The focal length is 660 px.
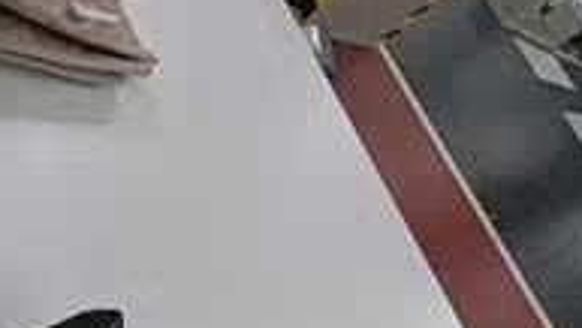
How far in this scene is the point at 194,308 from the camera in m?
0.34

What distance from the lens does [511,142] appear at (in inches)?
170.17

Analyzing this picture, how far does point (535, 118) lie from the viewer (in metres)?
5.33

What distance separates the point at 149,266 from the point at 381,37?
2934 millimetres

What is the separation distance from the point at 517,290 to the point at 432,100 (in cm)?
115.5

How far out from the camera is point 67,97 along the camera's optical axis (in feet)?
1.17

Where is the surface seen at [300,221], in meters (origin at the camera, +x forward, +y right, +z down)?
(0.444, 0.007, 0.038)

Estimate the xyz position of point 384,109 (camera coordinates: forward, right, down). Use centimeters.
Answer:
(293.4, 42.8, -24.7)

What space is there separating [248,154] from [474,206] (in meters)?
2.82

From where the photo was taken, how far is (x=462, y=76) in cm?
430.3

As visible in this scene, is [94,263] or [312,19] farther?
[312,19]

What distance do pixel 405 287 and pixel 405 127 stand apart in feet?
8.40

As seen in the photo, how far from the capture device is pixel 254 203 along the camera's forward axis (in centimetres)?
42.2

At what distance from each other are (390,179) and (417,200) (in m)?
0.18

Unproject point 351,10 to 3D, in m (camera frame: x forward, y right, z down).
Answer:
(2.743, 0.260, -0.651)

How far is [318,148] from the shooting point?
516 mm

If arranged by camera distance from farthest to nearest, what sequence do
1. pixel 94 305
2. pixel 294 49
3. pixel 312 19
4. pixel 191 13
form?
pixel 312 19 → pixel 294 49 → pixel 191 13 → pixel 94 305

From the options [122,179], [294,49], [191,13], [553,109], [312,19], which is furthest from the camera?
[553,109]

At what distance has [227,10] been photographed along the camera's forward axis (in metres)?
0.54

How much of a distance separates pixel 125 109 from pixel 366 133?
7.553 feet

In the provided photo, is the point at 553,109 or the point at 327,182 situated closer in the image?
the point at 327,182

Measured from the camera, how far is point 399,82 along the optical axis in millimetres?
3287

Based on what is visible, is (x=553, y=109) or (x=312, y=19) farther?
(x=553, y=109)
